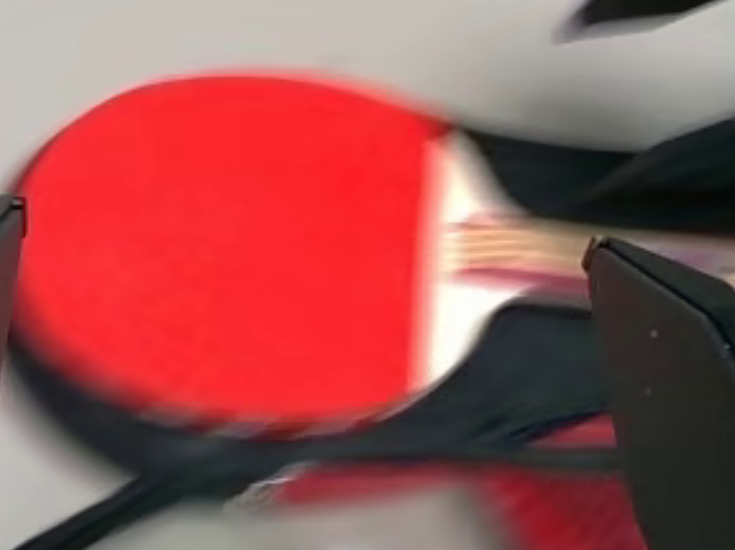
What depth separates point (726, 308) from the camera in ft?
0.353

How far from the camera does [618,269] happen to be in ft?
0.411

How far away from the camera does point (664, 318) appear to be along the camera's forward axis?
0.113 metres

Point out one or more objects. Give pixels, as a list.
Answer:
- paddle (224, 234)

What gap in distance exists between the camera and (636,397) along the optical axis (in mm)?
120

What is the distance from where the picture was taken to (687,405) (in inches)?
4.24
